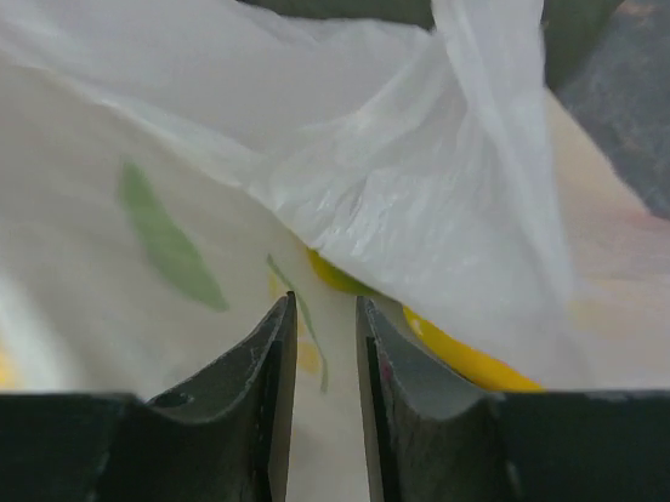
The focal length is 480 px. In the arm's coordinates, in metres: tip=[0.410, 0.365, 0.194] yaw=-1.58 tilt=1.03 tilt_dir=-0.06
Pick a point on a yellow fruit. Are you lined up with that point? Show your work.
Yellow fruit: pixel (469, 358)
Spot straight below the gripper: (308, 317)
Offset right in the image ≈ 0.089 m
Offset up in the image ≈ -0.025 m
Image right, in the arm's axes = (cos(yaw), sin(yaw)) = (cos(-1.58), sin(-1.58)) = (-0.009, -1.000)
Image up, in the arm's axes = (-sin(yaw), cos(yaw)) = (1.000, -0.009)
Move = offset right × image right + offset up × image up = 0.089 × (-0.009, -1.000) + (-0.025) × (1.000, -0.009) = (-0.026, -0.089) m
Target = tip + move = (0.410, 0.365) + (-0.026, -0.089) = (0.384, 0.276) m
Distance to move = √((-0.026)² + (-0.089)²) = 0.093 m
Lined up (within 0.02 m)? 0.093 ≥ 0.02, so no
